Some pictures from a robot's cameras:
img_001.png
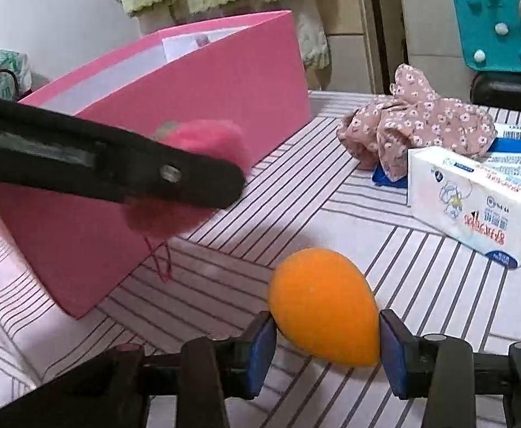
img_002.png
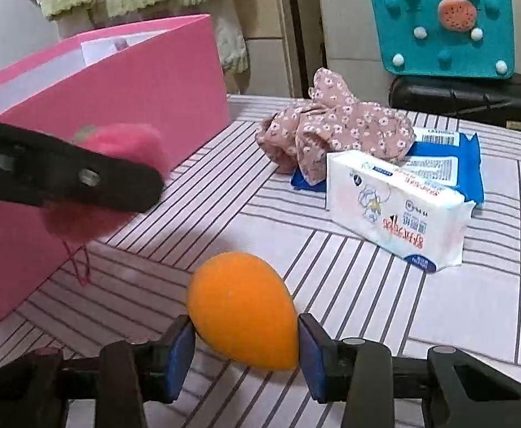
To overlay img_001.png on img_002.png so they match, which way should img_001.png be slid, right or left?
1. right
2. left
2
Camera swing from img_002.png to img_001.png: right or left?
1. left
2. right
1
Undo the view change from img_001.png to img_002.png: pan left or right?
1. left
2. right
1
